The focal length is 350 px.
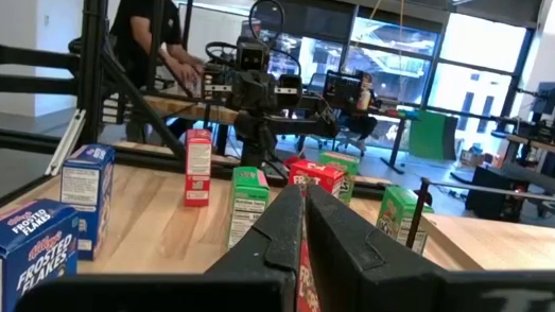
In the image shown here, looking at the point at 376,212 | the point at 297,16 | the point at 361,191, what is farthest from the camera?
the point at 297,16

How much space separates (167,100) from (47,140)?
1013mm

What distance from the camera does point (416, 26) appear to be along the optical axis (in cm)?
440.2

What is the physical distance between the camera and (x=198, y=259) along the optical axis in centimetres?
44.4

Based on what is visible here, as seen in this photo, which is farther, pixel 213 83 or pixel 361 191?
pixel 361 191

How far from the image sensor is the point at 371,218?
0.694 m

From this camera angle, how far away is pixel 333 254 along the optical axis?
0.075 meters

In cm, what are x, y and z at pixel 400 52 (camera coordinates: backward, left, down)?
(-445.6, -159.8, -134.6)

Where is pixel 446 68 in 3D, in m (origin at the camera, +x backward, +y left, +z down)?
(-4.528, -2.227, -1.157)

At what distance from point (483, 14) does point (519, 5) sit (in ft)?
1.716

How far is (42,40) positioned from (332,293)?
4118 millimetres

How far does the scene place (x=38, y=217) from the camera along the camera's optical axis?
0.264 m

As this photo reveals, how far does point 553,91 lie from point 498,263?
432.0 cm

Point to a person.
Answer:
(136,4)

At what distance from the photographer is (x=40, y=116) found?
3523mm

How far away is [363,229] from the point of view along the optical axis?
76mm

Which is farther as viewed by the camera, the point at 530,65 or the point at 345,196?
the point at 530,65

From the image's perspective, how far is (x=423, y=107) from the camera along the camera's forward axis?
4603mm
